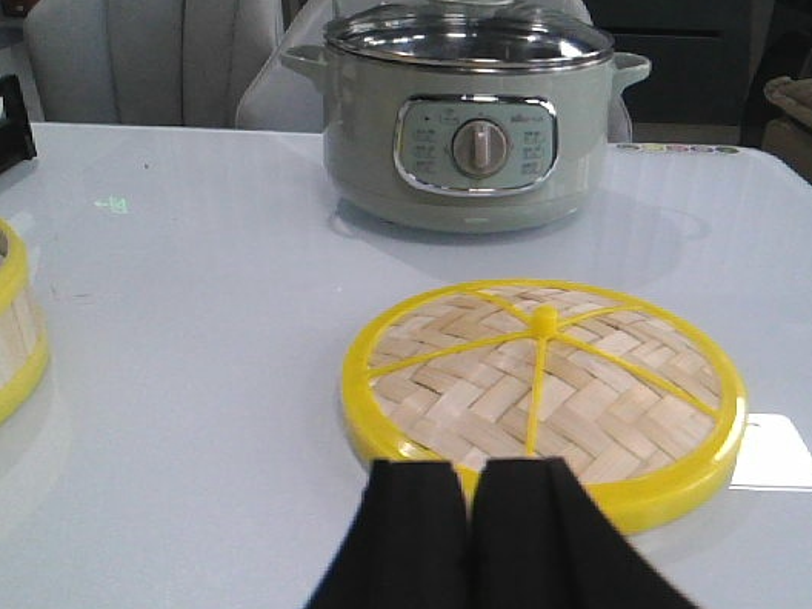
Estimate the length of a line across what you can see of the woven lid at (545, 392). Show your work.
Actual size ≈ 21.1 cm
Edges: (355, 344), (739, 442)
Size in pixels = √((739 - 355)² + (442 - 344)²) = 396 px
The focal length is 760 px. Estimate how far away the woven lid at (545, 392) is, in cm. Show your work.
Distance = focal length · actual size / size in pixels = 760 · 21.1 / 396 = 40.5 cm
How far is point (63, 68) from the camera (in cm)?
141.5
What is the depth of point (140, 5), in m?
1.445
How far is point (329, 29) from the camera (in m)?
0.633
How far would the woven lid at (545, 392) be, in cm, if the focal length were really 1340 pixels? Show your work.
Distance = focal length · actual size / size in pixels = 1340 · 21.1 / 396 = 71.4 cm
